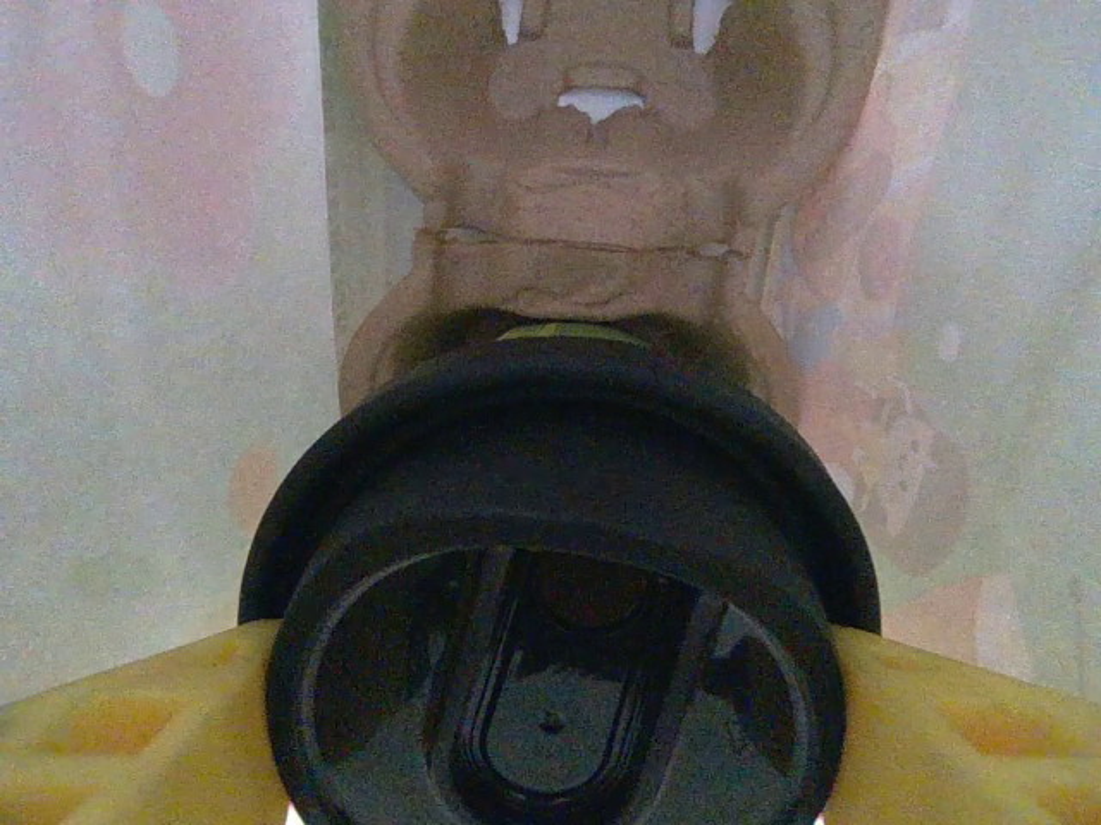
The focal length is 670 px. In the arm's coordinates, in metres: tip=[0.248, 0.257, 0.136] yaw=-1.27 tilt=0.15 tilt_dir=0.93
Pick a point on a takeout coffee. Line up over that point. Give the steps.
Takeout coffee: at (551, 585)
Spot straight below the gripper: (560, 659)
Gap right in the picture ≈ -0.001 m
Gap up in the picture ≈ 0.014 m
Picture right, in the arm's axes = (cos(yaw), sin(yaw)) = (cos(-1.27), sin(-1.27)) = (0.296, -0.955)
Picture up, in the arm's axes = (-sin(yaw), cos(yaw)) = (0.955, 0.296)
Move = gap right × picture right + gap up × picture up = -0.001 × (0.296, -0.955) + 0.014 × (0.955, 0.296) = (0.013, 0.005) m
Target = tip + move = (0.248, 0.257) + (0.013, 0.005) = (0.261, 0.262) m
Distance to move = √(0.013² + 0.005²) = 0.014 m
Lined up to begin with (within 0.02 m)? 0.014 < 0.02, so yes
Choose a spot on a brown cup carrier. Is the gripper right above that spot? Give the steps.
Brown cup carrier: at (585, 207)
Spot straight below the gripper: (560, 659)
Gap right in the picture ≈ 0.000 m
Gap up in the picture ≈ 0.058 m
Picture right, in the arm's axes = (cos(yaw), sin(yaw)) = (cos(-1.27), sin(-1.27)) = (0.296, -0.955)
Picture up, in the arm's axes = (-sin(yaw), cos(yaw)) = (0.955, 0.296)
Move = gap right × picture right + gap up × picture up = 0.000 × (0.296, -0.955) + 0.058 × (0.955, 0.296) = (0.055, 0.017) m
Target = tip + move = (0.248, 0.257) + (0.055, 0.017) = (0.303, 0.274) m
Distance to move = √(0.055² + 0.017²) = 0.058 m
Lined up (within 0.02 m)? 0.058 ≥ 0.02, so no
